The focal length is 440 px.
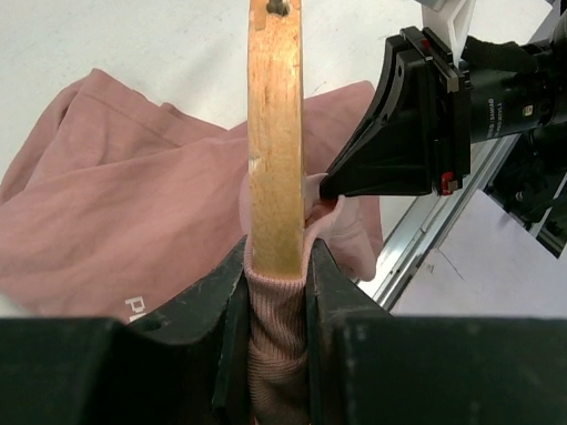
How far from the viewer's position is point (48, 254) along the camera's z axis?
33.3cm

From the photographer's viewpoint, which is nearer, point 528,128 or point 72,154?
point 528,128

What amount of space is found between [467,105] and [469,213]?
0.782 feet

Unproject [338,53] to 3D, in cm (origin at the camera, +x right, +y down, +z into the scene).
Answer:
(6.3, -18.0, 48.4)

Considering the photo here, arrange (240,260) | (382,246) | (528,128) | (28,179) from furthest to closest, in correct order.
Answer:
(382,246), (28,179), (528,128), (240,260)

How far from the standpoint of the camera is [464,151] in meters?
0.273

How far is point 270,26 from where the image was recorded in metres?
0.088

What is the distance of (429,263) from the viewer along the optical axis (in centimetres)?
43.7

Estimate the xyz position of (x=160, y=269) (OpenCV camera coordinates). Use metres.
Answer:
(-0.096, 0.044, 0.346)

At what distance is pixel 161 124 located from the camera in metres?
0.406

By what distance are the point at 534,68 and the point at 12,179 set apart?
0.391 meters

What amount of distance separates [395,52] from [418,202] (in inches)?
8.51

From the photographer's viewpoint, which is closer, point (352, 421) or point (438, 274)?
point (352, 421)

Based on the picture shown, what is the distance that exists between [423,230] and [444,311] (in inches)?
3.28

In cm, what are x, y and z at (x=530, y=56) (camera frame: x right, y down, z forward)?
(15.0, -9.5, 25.3)

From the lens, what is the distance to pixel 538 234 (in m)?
0.477

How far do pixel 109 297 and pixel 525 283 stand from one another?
1.340 feet

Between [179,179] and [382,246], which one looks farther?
[382,246]

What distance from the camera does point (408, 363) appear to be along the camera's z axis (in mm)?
32

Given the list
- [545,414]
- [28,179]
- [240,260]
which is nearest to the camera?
[545,414]

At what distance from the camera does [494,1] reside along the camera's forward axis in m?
0.554

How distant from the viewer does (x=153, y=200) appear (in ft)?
1.210

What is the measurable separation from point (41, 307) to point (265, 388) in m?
0.292
